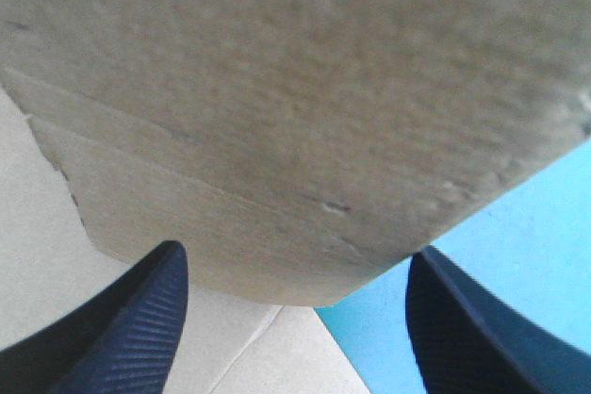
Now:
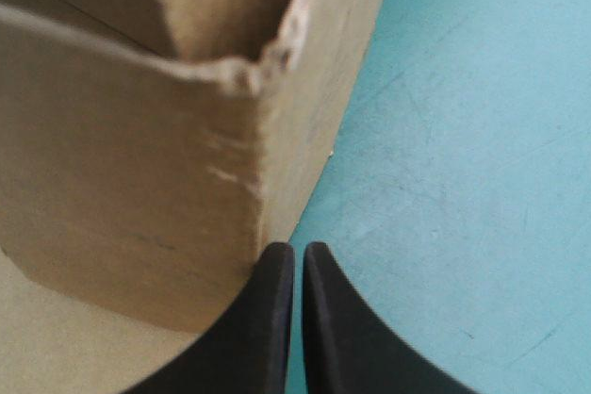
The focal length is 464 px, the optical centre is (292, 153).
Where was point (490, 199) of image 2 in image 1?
[574, 240]
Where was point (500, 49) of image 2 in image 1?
out of view
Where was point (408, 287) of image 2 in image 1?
hidden
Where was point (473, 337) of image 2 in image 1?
hidden
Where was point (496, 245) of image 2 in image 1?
[573, 287]
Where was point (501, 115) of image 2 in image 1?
out of view
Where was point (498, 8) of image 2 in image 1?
out of view
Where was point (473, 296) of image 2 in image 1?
hidden
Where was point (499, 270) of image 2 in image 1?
[571, 312]
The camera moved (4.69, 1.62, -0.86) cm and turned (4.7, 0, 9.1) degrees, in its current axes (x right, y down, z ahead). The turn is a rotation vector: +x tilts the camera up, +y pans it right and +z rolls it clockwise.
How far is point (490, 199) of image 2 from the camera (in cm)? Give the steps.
Match in image 1: (574, 240)
Lens distortion: small
Without the rotation = (574, 240) rotated by (-4.7, 0, -9.1) degrees = (592, 233)
Parallax in x = 592 − 490 = 102 px
Pixels from centre = 592 − 292 = 300 px
Depth = (focal length × move right − pixels from centre × move ahead) ÷ parallax = (464 × 4.69 − 300 × (-0.86)) ÷ 102 = (2176.16 − (-258)) ÷ 102 = 2434.16 ÷ 102 = 23.9 cm
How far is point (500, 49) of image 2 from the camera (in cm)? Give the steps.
Match in image 1: out of view, so can't triangulate
Depth ≈ 26.8 cm
